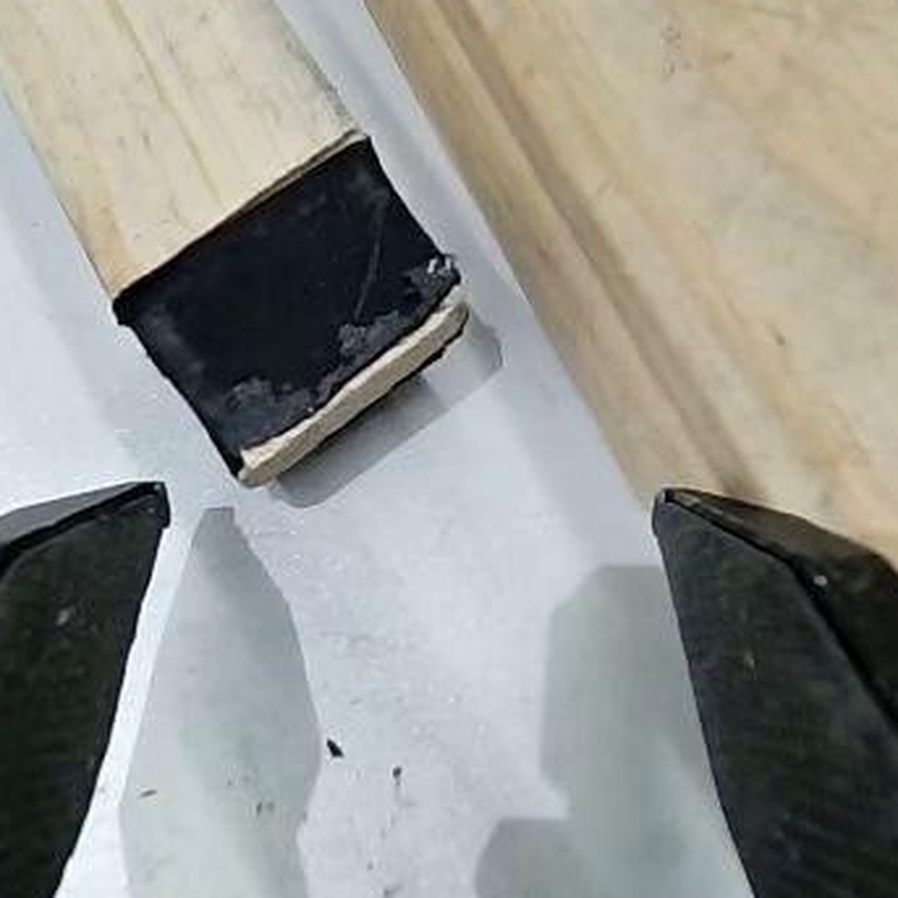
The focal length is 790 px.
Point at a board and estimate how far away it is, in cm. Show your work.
Position in the image: (252, 239)
Edge pixels: (41, 159), (270, 2)
Span in the image = sqrt((270 - 41)**2 + (159 - 2)**2) = 278 px
Actual span ~ 3.8 cm
Distance = focal length * actual span / span in the image = 790 * 3.8 / 278 = 10.8 cm
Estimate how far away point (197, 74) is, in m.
0.108
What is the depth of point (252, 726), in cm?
10.8
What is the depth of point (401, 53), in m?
0.128
